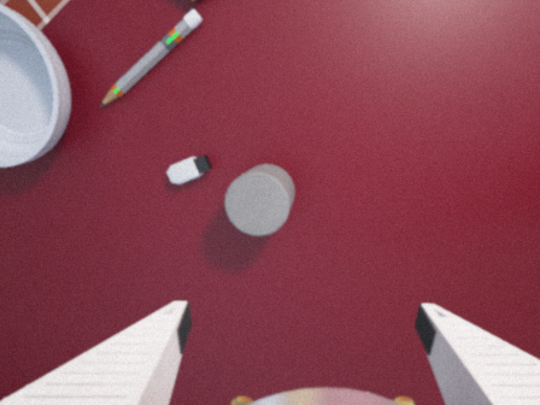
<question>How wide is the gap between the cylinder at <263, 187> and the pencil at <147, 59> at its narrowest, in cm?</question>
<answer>Approximately 11.3 centimetres</answer>
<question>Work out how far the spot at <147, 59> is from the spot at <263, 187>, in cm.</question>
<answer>Approximately 14.4 centimetres</answer>
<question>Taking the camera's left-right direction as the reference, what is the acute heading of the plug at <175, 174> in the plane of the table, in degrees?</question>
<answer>Approximately 22 degrees</answer>
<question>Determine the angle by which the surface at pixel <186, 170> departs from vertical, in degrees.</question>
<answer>Approximately 90 degrees</answer>
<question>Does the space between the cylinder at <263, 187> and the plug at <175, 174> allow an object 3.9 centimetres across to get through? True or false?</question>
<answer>False</answer>
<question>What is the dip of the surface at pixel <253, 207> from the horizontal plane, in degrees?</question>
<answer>Approximately 0 degrees</answer>
